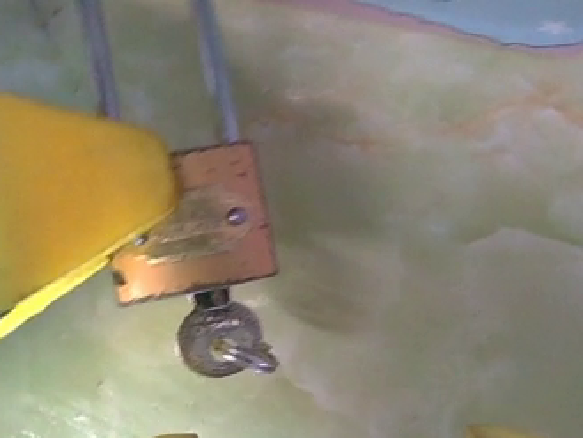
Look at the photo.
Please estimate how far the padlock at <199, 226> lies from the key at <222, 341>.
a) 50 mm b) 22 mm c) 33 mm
b

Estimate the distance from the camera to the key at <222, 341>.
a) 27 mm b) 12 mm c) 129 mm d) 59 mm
c

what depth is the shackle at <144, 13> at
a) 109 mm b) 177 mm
b

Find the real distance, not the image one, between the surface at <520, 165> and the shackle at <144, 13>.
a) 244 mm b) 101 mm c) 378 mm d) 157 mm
b

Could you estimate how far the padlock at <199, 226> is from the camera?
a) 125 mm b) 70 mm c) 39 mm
a

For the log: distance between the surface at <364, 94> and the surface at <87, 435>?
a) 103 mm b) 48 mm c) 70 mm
a

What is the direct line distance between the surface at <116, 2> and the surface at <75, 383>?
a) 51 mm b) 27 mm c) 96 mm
c

